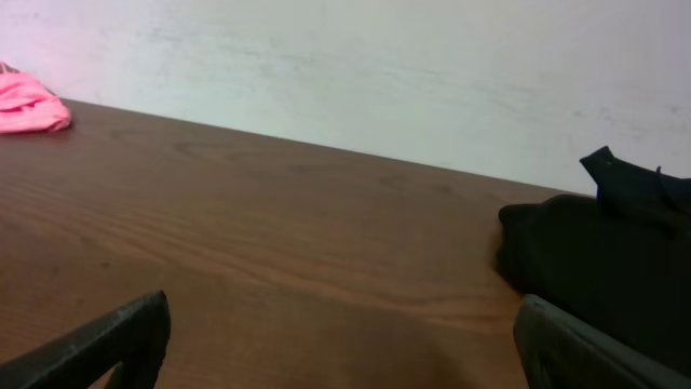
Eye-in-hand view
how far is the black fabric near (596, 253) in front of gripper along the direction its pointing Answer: Roughly 17.1 cm.
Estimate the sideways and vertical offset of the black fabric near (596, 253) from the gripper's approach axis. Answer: The gripper should go 21.0 cm right and 9.4 cm down.
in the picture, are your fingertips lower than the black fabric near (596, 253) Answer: Yes.
